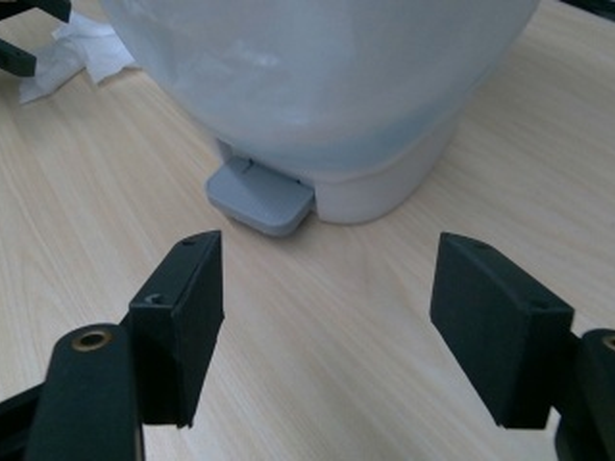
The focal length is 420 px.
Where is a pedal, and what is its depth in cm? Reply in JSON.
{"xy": [260, 196], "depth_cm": 26.1}
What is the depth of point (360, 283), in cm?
25.4
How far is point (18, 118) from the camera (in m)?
0.381
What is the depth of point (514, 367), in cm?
7.3
